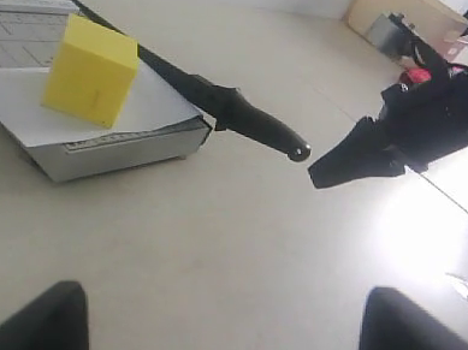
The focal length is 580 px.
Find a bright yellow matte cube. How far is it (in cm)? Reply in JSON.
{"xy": [95, 64], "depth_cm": 45.3}
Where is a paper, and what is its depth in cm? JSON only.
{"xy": [10, 92], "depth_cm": 46.6}
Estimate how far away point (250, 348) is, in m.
0.427
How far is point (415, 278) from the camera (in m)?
0.617
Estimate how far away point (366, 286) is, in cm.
56.1
